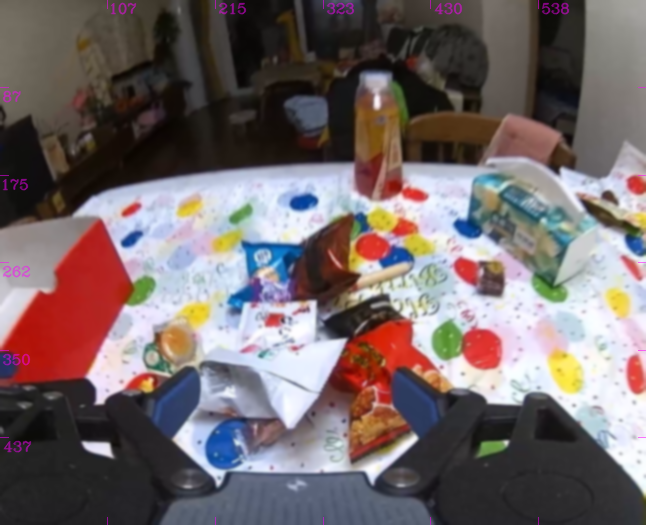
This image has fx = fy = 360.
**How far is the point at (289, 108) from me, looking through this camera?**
2549 millimetres

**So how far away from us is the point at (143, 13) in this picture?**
3118 millimetres

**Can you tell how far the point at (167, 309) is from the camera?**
374 millimetres

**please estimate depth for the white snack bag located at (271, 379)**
221 millimetres

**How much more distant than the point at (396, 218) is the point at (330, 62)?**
3271 millimetres

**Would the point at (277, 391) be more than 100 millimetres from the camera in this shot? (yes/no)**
yes

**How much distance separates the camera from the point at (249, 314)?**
317 millimetres

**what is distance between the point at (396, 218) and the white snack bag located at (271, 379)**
323 millimetres

